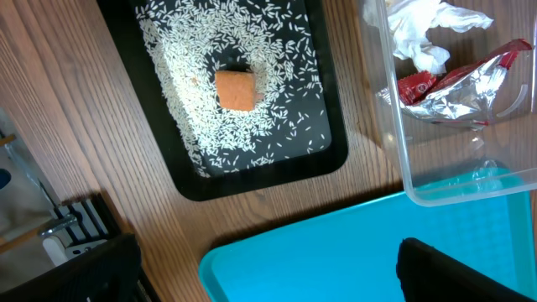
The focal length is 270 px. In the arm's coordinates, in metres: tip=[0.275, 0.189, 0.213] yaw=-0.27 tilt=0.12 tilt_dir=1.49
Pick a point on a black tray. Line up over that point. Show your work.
Black tray: pixel (200, 189)
Going straight down, the gripper lands at: (273, 116)
Error right in the image ≈ -0.083 m
Error up in the image ≈ -0.082 m
Image right, in the arm's axes = (cos(yaw), sin(yaw)) = (cos(-0.27), sin(-0.27)) = (0.964, -0.267)
Image up, in the arm's axes = (-sin(yaw), cos(yaw)) = (0.267, 0.964)
Move = error right × image right + error up × image up = -0.083 × (0.964, -0.267) + (-0.082) × (0.267, 0.964) = (-0.102, -0.057) m
Goal = tip + move = (0.275, 0.189) + (-0.102, -0.057) = (0.173, 0.132) m
Distance to move = √((-0.102)² + (-0.057)²) = 0.117 m
Lined up before moving (within 0.02 m)? 0.117 ≥ 0.02, so no
